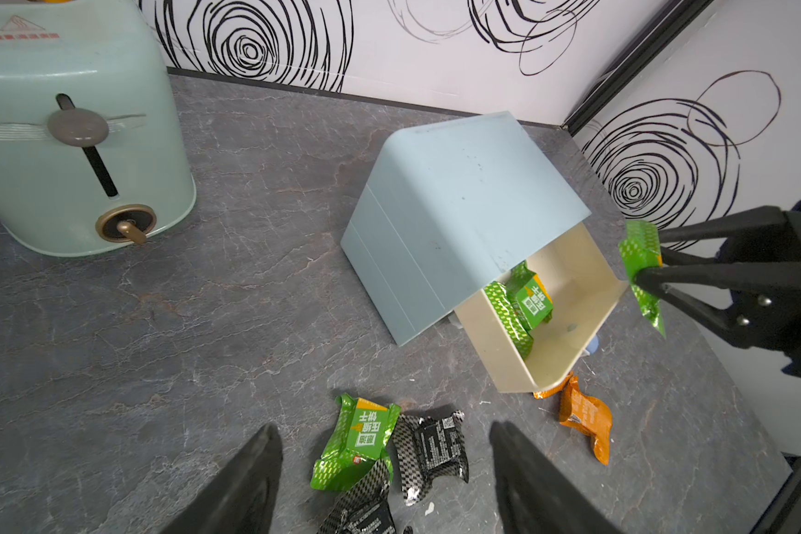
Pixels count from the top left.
the green cookie packet @ [366, 421] from gripper fingertips: 20 centimeters
depth of the black checkered cookie packet @ [427, 440]: 29 centimeters
left-right and up-down from the gripper axis to the mint-green toaster: 17 centimeters to the left, 8 centimeters up
